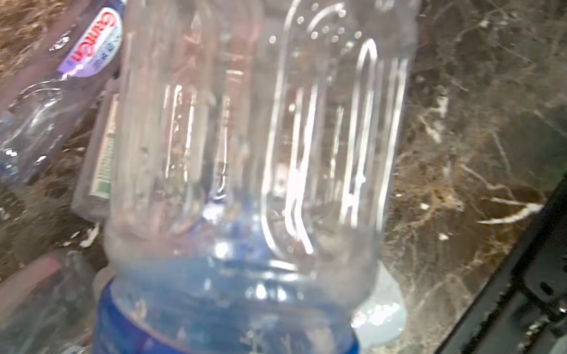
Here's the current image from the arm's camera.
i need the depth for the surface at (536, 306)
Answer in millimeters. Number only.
327
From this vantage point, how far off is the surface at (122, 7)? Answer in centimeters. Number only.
27
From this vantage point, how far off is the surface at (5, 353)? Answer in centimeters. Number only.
18
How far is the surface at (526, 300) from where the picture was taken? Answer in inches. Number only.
13
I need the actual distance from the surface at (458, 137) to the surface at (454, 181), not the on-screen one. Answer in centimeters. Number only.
4
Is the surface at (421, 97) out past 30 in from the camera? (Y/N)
N
